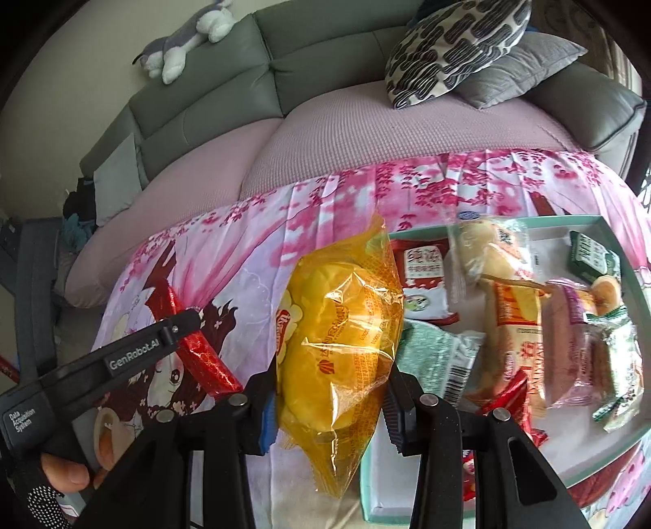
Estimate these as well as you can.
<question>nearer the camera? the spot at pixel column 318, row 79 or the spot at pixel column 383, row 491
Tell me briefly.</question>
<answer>the spot at pixel column 383, row 491</answer>
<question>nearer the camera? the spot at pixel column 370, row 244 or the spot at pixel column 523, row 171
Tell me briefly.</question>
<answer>the spot at pixel column 370, row 244</answer>
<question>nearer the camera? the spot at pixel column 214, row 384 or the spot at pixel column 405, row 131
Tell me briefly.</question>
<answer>the spot at pixel column 214, row 384</answer>
